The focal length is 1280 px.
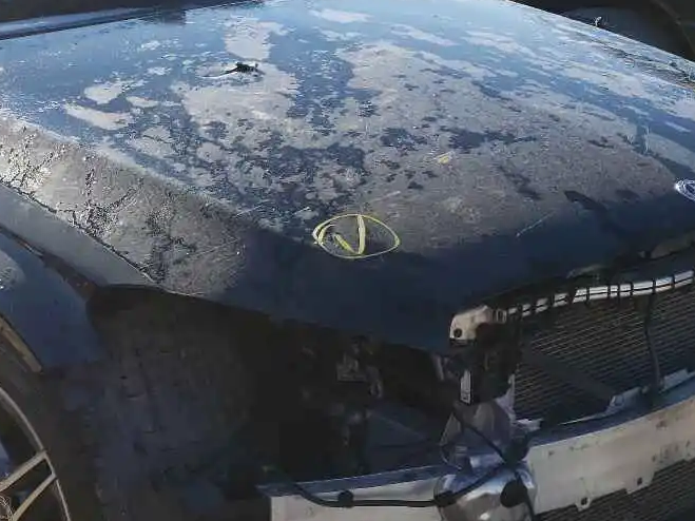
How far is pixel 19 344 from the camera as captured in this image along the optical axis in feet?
7.03

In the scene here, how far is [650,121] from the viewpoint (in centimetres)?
256

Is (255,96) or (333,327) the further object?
(255,96)

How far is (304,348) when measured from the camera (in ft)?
6.90

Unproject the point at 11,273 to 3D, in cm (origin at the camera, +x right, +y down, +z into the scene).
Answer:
(-58, 2, 218)

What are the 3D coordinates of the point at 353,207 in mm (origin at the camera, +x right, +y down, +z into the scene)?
(8, -88, 2138)

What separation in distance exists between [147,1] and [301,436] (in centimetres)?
153

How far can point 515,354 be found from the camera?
2.05 m

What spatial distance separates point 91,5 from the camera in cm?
319

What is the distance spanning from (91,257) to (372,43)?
990 millimetres

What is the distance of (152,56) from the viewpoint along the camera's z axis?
2.74 metres

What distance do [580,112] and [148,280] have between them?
953 millimetres

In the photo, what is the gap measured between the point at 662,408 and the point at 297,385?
60cm

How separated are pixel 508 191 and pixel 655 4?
3265mm

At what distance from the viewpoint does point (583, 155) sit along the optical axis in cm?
235

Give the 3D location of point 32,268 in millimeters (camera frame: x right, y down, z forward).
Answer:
(-543, 13, 2168)

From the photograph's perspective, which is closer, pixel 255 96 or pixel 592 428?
pixel 592 428

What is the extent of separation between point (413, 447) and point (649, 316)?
491mm

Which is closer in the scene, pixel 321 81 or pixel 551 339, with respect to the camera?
pixel 551 339

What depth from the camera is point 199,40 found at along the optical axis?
9.40ft

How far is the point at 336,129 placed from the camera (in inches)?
93.7
